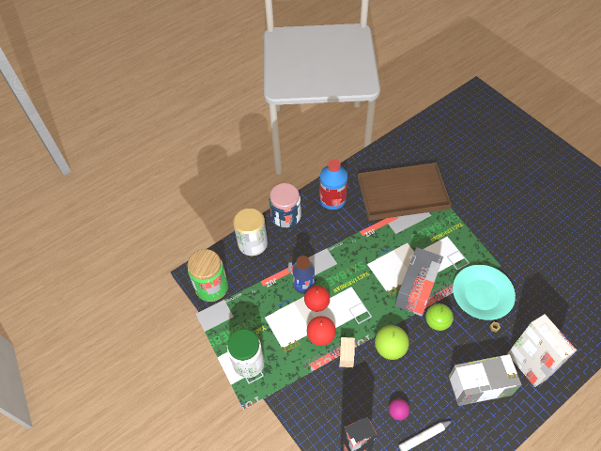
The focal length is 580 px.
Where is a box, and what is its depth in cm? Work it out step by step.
Position in the image: (484, 380)
Opposite edges: (451, 386), (517, 373)
Apparent size = √((517 − 451)² + (386 − 373)²) = 67 px
Real size ≈ 13.5 cm
Depth = focal length × real size ÷ apparent size = 580 × 13.5 ÷ 67 = 116.9 cm
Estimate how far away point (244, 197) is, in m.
2.510
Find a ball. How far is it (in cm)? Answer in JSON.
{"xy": [399, 409], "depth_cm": 119.8}
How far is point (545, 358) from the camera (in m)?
1.167
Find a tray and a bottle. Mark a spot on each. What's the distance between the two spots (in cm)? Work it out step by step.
Tray: at (403, 192), depth ≈ 154.0 cm
Bottle: at (333, 185), depth ≈ 143.4 cm
Offset in the image plane ≈ 18.9 cm
Depth offset = 154.0 − 143.4 = 10.6 cm
Total distance = √(offset in the image plane² + depth offset²) = √(18.9² + 10.6²) = 21.7 cm
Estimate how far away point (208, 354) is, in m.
2.133
